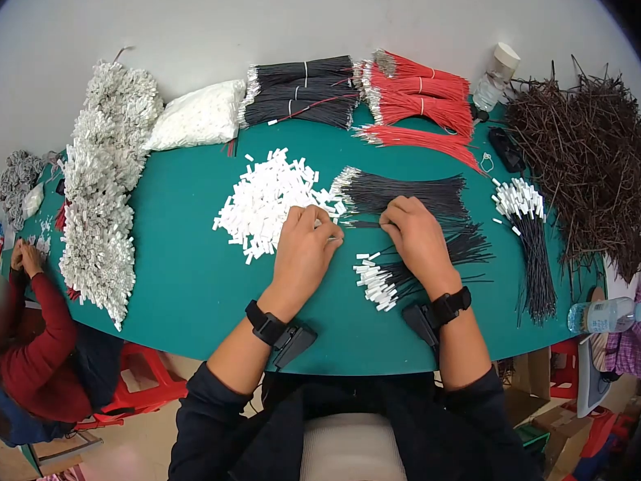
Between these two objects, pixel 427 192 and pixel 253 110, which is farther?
pixel 253 110

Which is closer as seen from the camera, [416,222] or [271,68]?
[416,222]

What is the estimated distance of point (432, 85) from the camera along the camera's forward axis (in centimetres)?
41.3

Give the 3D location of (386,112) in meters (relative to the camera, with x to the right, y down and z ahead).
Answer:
(0.132, -0.249, 0.432)

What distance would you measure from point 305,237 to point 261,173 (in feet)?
0.594

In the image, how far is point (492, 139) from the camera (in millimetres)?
422

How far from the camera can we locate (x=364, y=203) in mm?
401

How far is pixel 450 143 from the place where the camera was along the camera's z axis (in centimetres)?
41.8

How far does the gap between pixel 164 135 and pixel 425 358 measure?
0.655 metres

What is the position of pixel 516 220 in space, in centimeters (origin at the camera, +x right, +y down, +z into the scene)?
(36.8, -3.8, 36.4)

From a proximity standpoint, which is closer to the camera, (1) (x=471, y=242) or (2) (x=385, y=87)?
(1) (x=471, y=242)

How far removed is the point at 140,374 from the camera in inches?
41.84

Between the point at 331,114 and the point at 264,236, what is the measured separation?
265 millimetres

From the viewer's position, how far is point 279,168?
1.400 ft

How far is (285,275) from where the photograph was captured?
316mm

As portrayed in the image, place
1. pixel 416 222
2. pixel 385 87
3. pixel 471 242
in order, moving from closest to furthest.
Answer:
1. pixel 416 222
2. pixel 471 242
3. pixel 385 87

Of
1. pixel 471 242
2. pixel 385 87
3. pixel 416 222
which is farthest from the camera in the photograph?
pixel 385 87

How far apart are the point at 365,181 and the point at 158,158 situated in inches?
17.84

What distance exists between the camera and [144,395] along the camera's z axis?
750mm

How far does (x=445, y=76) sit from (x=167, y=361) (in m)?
1.505

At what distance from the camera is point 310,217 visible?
33.9 cm

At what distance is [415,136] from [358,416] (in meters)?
0.490

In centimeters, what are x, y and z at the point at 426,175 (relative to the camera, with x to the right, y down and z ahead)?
(19.3, -11.8, 41.7)
